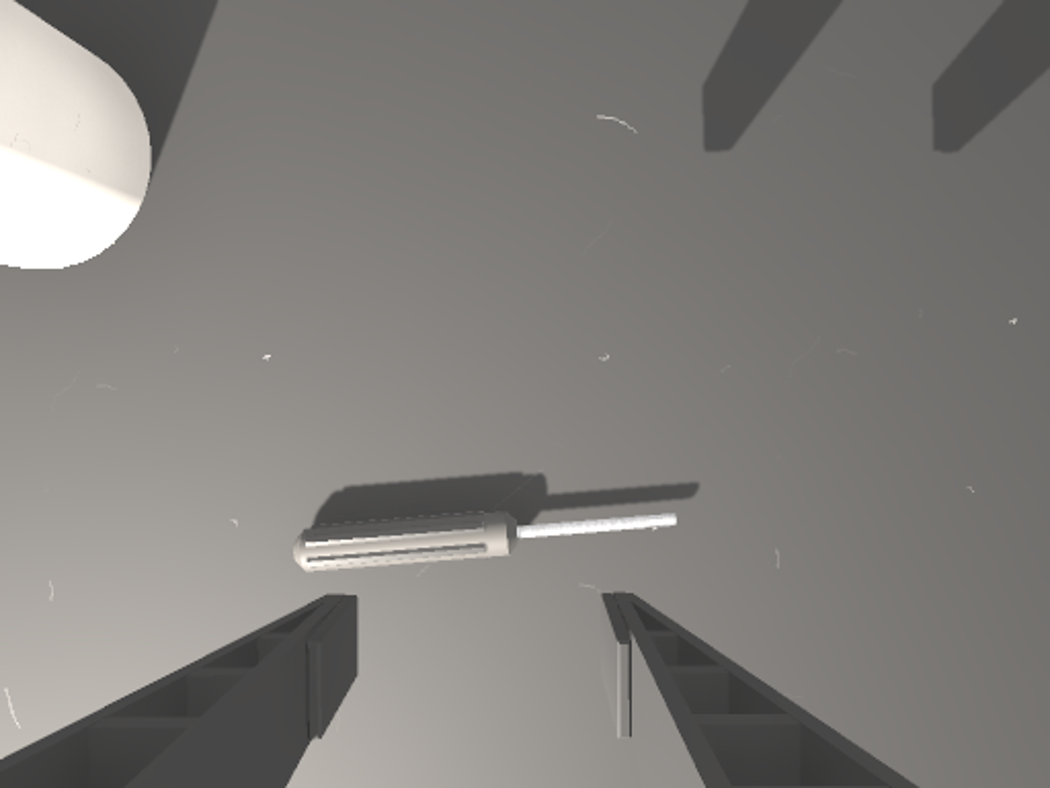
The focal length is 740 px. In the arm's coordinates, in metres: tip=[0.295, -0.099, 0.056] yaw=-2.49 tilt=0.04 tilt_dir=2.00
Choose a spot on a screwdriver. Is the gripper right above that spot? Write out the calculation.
Screwdriver: pixel (435, 538)
Spot straight below the gripper: (498, 533)
Error right in the image ≈ -0.020 m
Error up in the image ≈ -0.001 m
Image right, in the arm's axes = (cos(yaw), sin(yaw)) = (cos(-2.49), sin(-2.49)) = (-0.795, -0.606)
Image up, in the arm's axes = (-sin(yaw), cos(yaw)) = (0.606, -0.795)
Move = error right × image right + error up × image up = -0.020 × (-0.795, -0.606) + (-0.001) × (0.606, -0.795) = (0.015, 0.013) m
Target = tip + move = (0.295, -0.099) + (0.015, 0.013) = (0.310, -0.086) m
Distance to move = √(0.015² + 0.013²) = 0.01985 m
Lined up (within 0.02 m)? 0.01985 < 0.02, so yes
